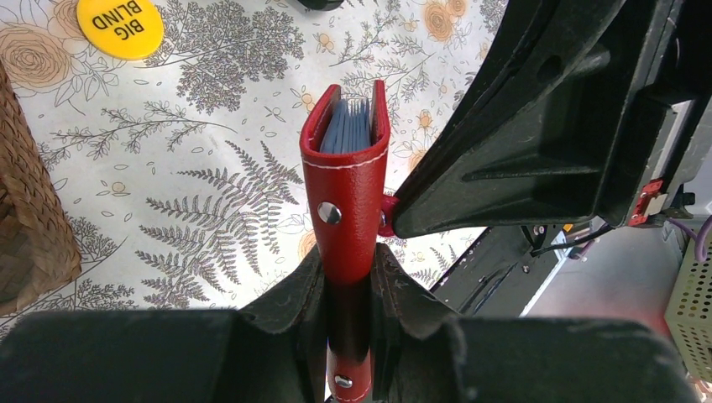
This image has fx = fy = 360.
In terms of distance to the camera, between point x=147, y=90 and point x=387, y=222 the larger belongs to point x=147, y=90.
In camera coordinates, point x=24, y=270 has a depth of 213 mm.
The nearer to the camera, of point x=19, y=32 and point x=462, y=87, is point x=19, y=32.
